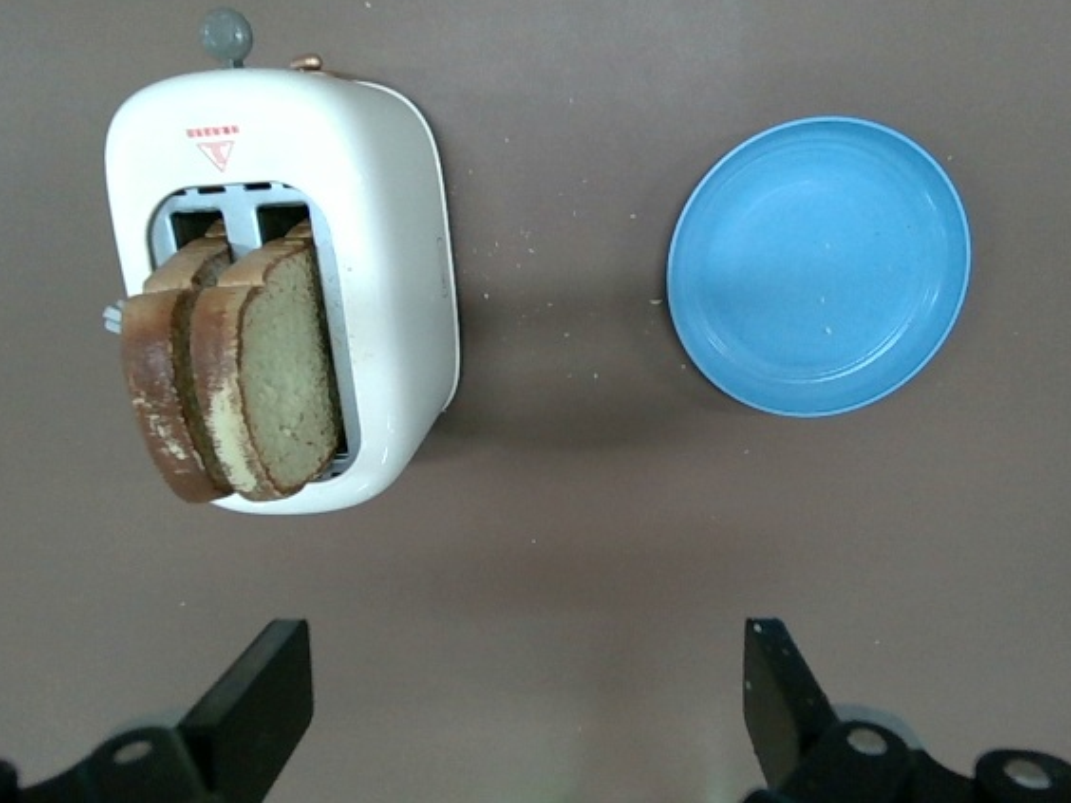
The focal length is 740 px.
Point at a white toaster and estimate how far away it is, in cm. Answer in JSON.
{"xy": [390, 215], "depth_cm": 35.9}
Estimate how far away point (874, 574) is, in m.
0.57
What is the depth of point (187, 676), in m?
0.60
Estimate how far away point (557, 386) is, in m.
0.53
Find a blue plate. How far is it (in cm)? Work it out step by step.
Location: (821, 264)
Endpoints: (707, 378), (930, 155)
Span in the image = √((930 - 707)² + (378 - 155)²) = 315 px
Real span ≈ 20.0 cm
Distance = focal length · real span / span in the image = 740 · 20.0 / 315 = 47.0 cm
